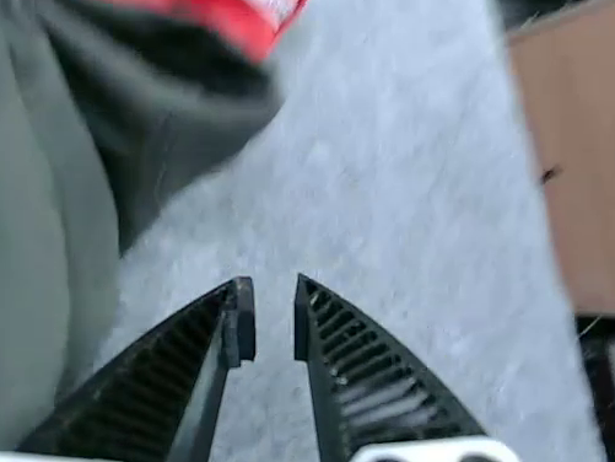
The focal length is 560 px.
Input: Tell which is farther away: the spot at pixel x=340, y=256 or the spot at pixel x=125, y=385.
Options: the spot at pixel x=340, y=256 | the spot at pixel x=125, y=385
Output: the spot at pixel x=340, y=256
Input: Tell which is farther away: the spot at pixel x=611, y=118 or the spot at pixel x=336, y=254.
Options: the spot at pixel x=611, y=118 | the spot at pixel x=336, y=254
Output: the spot at pixel x=611, y=118
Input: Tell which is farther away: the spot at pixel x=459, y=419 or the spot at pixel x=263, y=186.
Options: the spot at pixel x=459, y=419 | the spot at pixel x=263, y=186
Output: the spot at pixel x=263, y=186
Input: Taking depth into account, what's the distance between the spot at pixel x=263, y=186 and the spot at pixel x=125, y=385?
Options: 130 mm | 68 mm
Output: 130 mm
